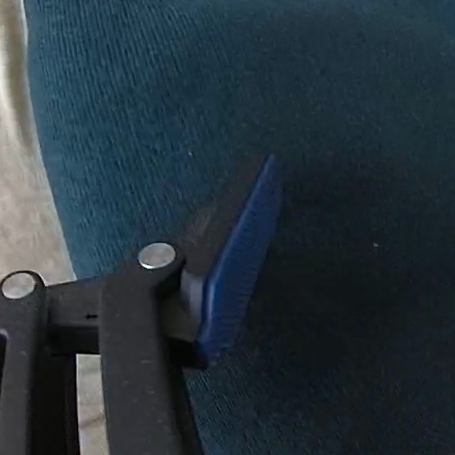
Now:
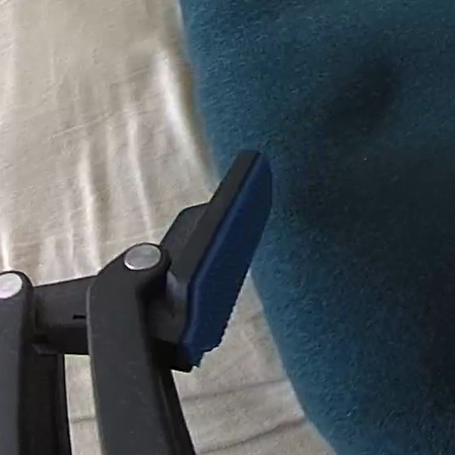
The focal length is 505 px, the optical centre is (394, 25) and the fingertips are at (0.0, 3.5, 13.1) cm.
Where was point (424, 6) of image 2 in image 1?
[261, 1]
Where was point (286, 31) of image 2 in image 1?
[118, 2]
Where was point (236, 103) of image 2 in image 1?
[62, 79]
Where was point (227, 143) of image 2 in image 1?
[49, 121]
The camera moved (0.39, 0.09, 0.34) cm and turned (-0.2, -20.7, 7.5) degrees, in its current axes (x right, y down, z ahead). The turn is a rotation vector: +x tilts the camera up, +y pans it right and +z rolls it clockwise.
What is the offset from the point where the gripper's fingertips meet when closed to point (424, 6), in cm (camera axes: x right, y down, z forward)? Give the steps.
Match in image 1: (261, 1)
Lens distortion: too large to triangulate
Depth by eye ~ 18.1 cm
Right of the camera = (x - centre x) * depth / focal length = (424 - 394) * 18.1 / 505 = 1.1 cm
Down from the camera = (y - centre y) * depth / focal length = (6 - 25) * 18.1 / 505 = -0.7 cm
Offset = (right, down, depth) - fingertips = (1.1, -0.7, 18.1) - (0.0, 3.5, 13.1) = (1.1, -4.2, 5.0) cm
Would the fingertips close on that exact spot? no
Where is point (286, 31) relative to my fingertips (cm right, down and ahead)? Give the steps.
Match in image 1: (118, 2)
Lens distortion: too large to triangulate
Depth by eye ~ 17.7 cm
Right of the camera = (x - centre x) * depth / focal length = (286 - 394) * 17.7 / 505 = -3.8 cm
Down from the camera = (y - centre y) * depth / focal length = (31 - 25) * 17.7 / 505 = 0.2 cm
Offset = (right, down, depth) - fingertips = (-3.8, 0.2, 17.7) - (0.0, 3.5, 13.1) = (-3.8, -3.3, 4.6) cm
Would the fingertips close on that exact spot? no
